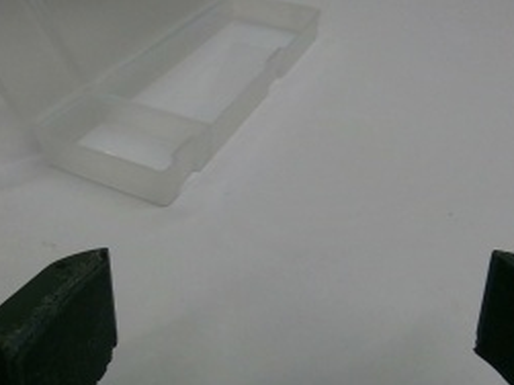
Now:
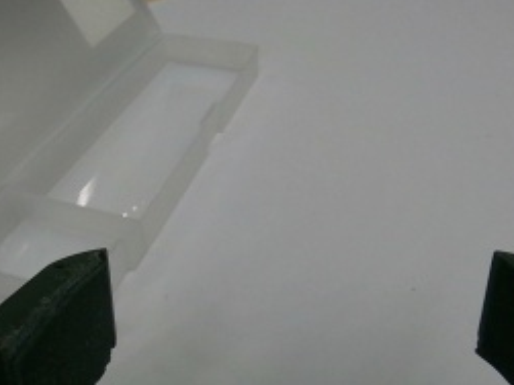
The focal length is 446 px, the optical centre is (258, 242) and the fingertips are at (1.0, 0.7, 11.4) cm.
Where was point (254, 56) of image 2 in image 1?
[315, 20]
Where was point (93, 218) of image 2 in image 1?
[170, 120]
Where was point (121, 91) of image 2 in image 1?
[194, 33]
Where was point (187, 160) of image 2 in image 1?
[253, 89]
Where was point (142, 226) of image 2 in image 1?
[211, 133]
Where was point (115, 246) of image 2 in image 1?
[186, 144]
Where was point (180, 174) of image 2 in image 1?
[247, 99]
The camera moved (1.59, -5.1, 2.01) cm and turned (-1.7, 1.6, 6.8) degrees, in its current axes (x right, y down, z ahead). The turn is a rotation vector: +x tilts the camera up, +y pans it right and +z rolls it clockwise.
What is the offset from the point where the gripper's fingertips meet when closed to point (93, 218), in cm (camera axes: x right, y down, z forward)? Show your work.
Match in image 1: (170, 120)
Lens distortion: small
With the camera's turn undone = (170, 120) rotated by (1.7, -1.6, -6.8) degrees = (141, 117)
Disparity in y = 117 - 218 = -101 px
Pixels from centre = 117 - 242 = -125 px
Depth = (focal length * move down - pixels from centre * move ahead) / disparity = (446 * (-5.1) - (-125) * 2.01) / (-101) = (-2274.6 - (-251.25)) / (-101) = -2023.35 / (-101) = 20.0 cm
Right of the camera = (x - centre x) * depth / focal length = (93 - 258) * 20.0 / 446 = -7.4 cm
Down from the camera = (y - centre y) * depth / focal length = (218 - 242) * 20.0 / 446 = -1.1 cm
From the fingertips = (right, down, depth) - fingertips = (-7.4, -1.1, 20.0) - (1.0, 0.7, 11.4) = (-8.4, -1.8, 8.6) cm
Would the fingertips close on that exact spot? no
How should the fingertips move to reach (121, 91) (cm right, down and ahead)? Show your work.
Match in image 1: (194, 33)
Lens distortion: small
With the camera's turn undone = (194, 33) rotated by (1.7, -1.6, -6.8) degrees = (155, 26)
Disparity in y = 26 - 91 = -65 px
Pixels from centre = 26 - 242 = -216 px
Depth = (focal length * move down - pixels from centre * move ahead) / disparity = (446 * (-5.1) - (-216) * 2.01) / (-65) = (-2274.6 - (-434.16)) / (-65) = -1840.44 / (-65) = 28.3 cm
Right of the camera = (x - centre x) * depth / focal length = (121 - 258) * 28.3 / 446 = -8.7 cm
Down from the camera = (y - centre y) * depth / focal length = (91 - 242) * 28.3 / 446 = -9.6 cm
From the fingertips = (right, down, depth) - fingertips = (-8.7, -9.6, 28.3) - (1.0, 0.7, 11.4) = (-9.7, -10.3, 16.9) cm
Would the fingertips close on that exact spot? no
